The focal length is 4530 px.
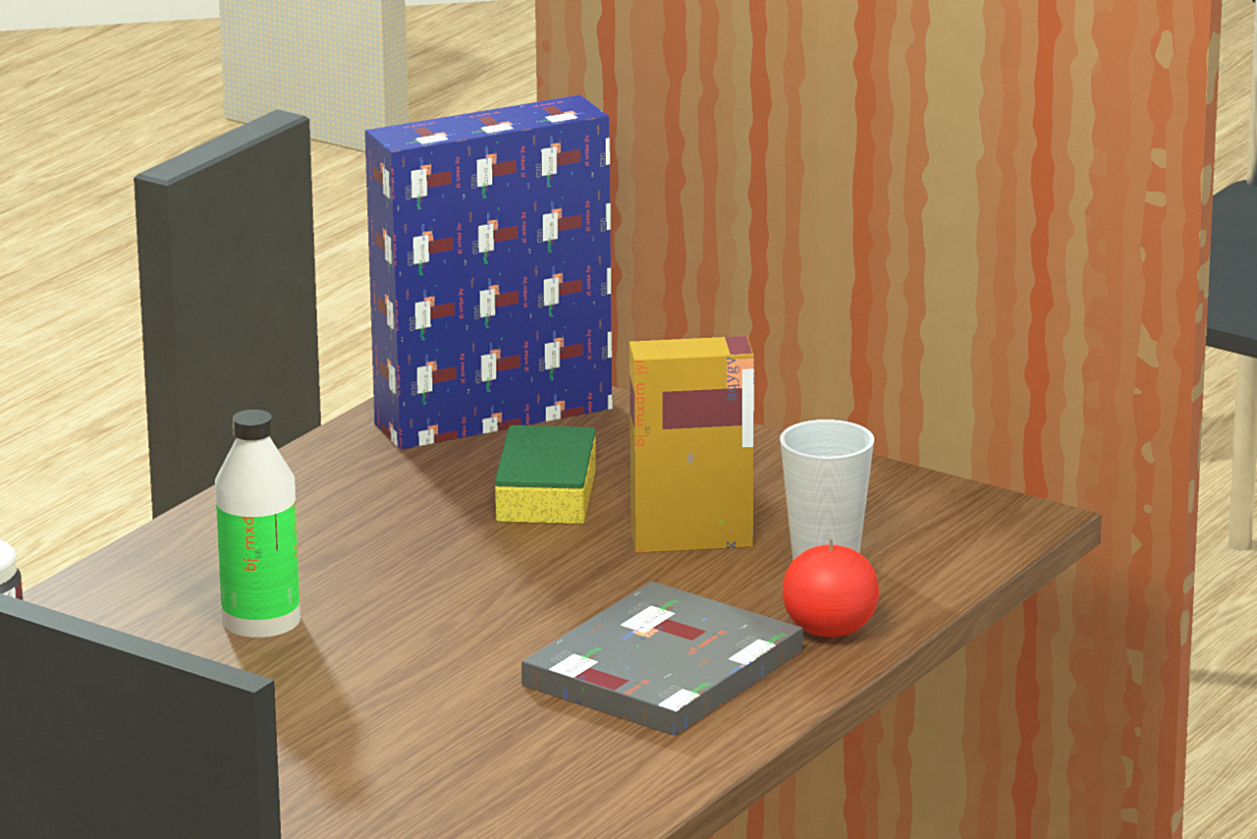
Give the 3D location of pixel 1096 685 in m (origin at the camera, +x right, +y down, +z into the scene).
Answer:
(0.410, 0.233, 3.968)

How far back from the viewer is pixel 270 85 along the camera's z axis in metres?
6.66

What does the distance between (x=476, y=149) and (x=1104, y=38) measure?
0.53 metres

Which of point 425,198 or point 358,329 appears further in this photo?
point 358,329

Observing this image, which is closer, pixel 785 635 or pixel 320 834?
pixel 320 834

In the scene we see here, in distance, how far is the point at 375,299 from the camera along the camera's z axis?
3.85 m

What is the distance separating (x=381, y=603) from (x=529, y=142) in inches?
17.66

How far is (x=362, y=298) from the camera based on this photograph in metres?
6.09

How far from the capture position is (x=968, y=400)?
12.928 feet

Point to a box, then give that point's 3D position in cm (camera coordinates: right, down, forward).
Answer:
[489,269], at (-11.8, -12.7, 382.9)

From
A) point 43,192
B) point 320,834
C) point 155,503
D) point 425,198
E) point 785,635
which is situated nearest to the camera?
point 320,834

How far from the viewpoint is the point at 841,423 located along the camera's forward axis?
3633 millimetres

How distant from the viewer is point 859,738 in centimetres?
414.1

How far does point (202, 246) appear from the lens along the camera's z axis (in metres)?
4.83

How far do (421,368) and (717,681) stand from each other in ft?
1.78

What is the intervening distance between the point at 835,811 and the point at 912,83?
73.0cm

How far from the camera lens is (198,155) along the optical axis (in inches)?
190.16

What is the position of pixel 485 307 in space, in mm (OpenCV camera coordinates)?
(-121, -95, 3841)
